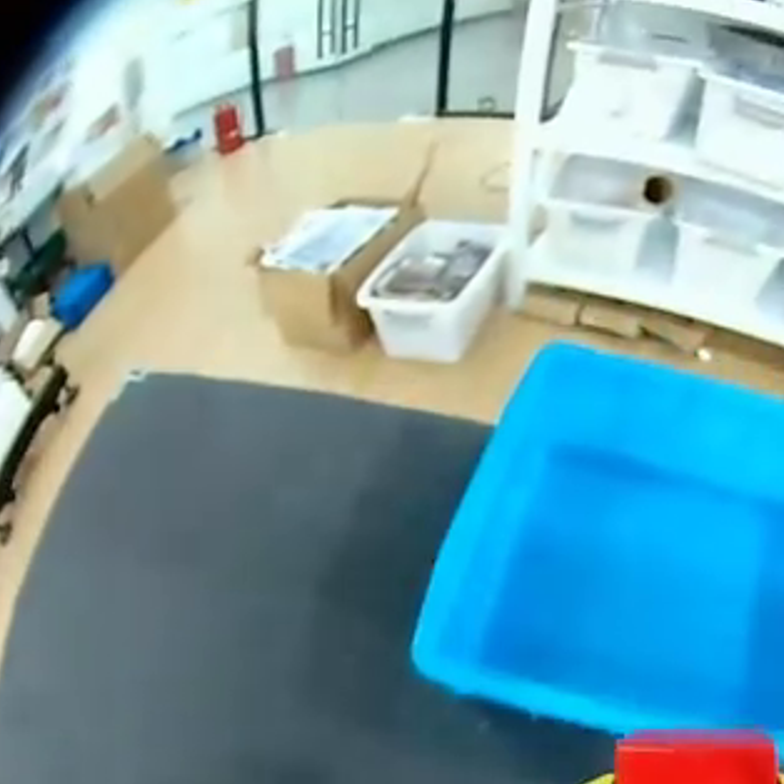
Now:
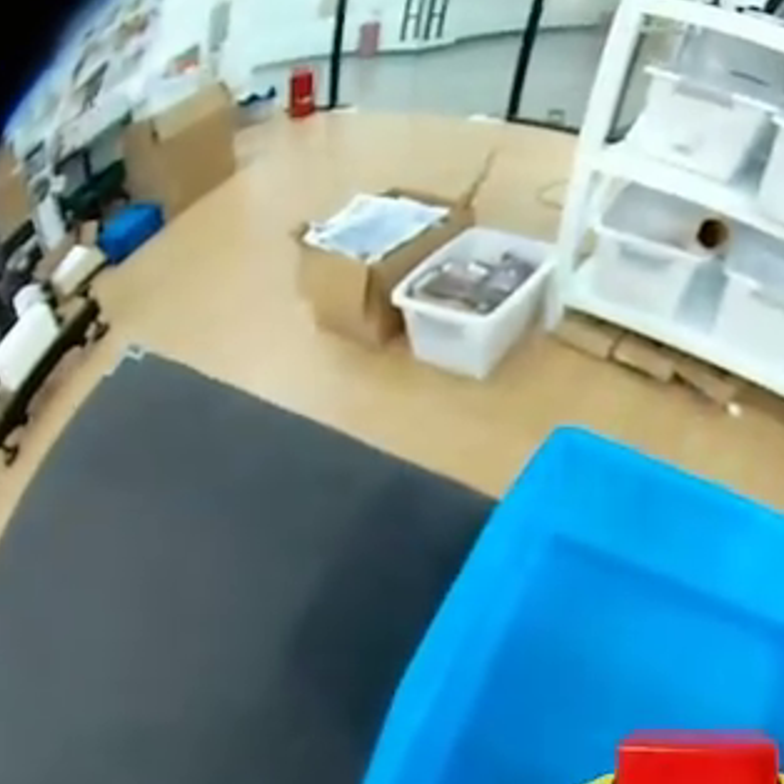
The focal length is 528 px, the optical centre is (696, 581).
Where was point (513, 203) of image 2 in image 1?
[458, 193]
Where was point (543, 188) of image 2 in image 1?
[485, 175]
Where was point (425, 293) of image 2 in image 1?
[388, 291]
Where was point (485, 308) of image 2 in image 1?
[449, 295]
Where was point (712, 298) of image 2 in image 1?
[667, 250]
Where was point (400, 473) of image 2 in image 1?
[408, 422]
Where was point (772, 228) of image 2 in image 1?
[715, 175]
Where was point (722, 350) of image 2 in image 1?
[684, 299]
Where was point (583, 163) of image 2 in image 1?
[522, 143]
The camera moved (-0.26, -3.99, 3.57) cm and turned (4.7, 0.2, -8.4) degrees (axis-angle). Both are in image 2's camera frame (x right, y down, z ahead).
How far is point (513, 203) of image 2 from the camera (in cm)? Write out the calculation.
Match in image 1: (458, 193)
Lens distortion: too large to triangulate
Depth by eye: about 158.7 cm
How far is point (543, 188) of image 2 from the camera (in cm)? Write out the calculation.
Match in image 1: (485, 175)
Lens distortion: too large to triangulate
Depth by eye: about 169.6 cm
